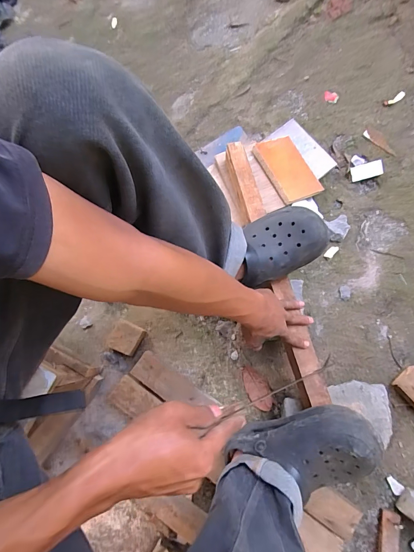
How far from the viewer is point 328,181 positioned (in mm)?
815

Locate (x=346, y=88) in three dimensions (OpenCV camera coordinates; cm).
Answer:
(38.2, -51.6, 87.0)

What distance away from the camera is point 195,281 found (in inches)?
12.67

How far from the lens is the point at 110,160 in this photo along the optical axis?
239 millimetres

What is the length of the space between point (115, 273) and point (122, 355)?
513 millimetres

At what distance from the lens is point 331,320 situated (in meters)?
0.748

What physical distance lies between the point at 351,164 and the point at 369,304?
0.356m

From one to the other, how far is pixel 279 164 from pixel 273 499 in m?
0.657

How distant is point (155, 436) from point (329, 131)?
33.65 inches

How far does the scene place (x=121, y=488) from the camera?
27.9cm

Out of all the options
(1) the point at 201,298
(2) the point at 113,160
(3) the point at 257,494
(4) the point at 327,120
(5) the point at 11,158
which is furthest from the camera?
(4) the point at 327,120

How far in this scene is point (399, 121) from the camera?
0.846 meters

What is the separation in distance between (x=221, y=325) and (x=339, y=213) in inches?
15.71

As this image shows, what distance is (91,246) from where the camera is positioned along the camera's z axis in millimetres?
247

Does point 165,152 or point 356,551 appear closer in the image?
point 165,152

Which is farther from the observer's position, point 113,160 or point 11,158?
point 113,160

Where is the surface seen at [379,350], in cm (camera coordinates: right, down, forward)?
(37.8, 16.1, 72.4)

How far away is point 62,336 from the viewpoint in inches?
29.70

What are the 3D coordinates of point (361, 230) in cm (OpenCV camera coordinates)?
(37.5, -11.4, 79.0)

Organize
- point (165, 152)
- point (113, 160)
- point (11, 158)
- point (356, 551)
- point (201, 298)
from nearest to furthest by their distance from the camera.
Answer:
1. point (11, 158)
2. point (113, 160)
3. point (165, 152)
4. point (201, 298)
5. point (356, 551)

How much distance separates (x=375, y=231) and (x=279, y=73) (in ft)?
1.698

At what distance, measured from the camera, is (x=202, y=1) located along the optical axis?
100.2 centimetres

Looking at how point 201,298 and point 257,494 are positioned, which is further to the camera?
point 257,494
